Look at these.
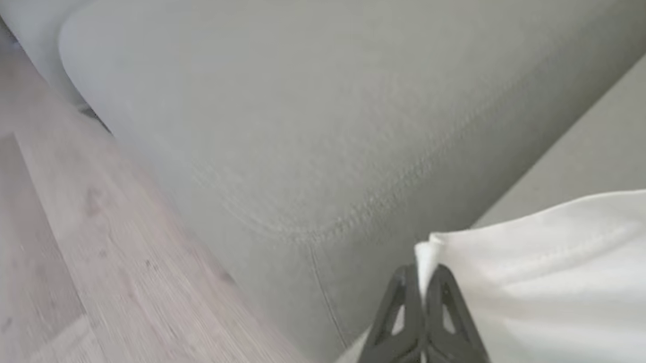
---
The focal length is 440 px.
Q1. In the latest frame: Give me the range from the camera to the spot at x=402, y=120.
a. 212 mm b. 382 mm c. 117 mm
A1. b

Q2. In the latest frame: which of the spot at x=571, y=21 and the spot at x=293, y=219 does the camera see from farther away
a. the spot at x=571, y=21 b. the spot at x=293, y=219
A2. a

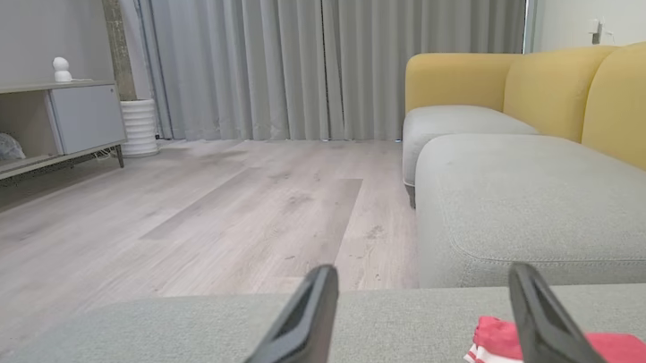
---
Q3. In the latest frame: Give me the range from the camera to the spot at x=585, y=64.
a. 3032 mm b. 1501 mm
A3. b

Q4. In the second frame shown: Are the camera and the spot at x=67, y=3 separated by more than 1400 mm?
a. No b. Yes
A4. b

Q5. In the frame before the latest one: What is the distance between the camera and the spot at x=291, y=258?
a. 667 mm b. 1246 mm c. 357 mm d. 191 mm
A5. c

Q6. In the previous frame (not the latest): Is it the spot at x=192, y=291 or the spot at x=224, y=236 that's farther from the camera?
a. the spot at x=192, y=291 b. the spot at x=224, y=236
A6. a

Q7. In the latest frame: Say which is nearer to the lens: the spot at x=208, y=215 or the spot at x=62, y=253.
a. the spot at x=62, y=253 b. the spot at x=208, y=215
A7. a

